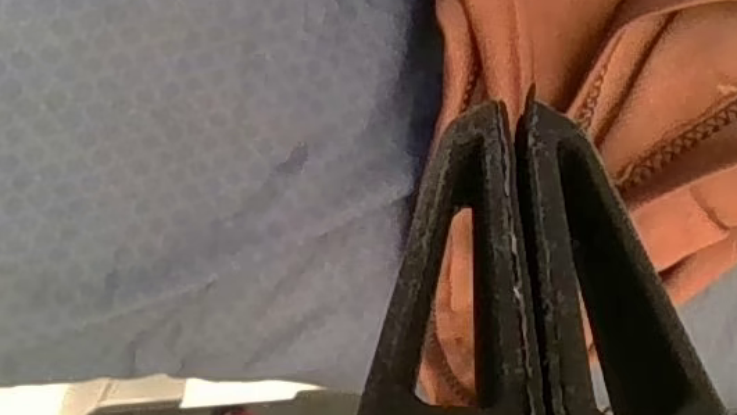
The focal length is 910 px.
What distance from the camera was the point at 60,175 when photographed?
0.914 feet

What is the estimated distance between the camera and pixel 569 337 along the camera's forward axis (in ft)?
0.290

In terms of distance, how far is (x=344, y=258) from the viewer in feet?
1.141

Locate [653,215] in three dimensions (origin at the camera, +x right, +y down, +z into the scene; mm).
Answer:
(105, 3, 329)

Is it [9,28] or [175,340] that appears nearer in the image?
[9,28]

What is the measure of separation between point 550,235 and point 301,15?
0.698ft

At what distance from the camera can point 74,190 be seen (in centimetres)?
28.2

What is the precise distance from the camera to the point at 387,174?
0.333 meters

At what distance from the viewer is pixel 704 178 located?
0.319m

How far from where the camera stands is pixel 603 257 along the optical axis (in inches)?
4.07

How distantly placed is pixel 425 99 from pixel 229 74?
0.077m

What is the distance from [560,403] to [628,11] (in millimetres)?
230

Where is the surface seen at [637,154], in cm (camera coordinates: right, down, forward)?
(9.6, -1.9, 31.7)

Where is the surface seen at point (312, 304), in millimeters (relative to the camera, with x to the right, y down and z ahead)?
(-21, 37, 356)

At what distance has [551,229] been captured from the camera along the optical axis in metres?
0.100

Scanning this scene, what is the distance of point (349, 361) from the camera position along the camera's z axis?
0.389 metres

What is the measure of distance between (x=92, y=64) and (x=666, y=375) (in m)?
0.221

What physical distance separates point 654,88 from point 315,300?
0.150 meters

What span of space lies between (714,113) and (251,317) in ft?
0.611
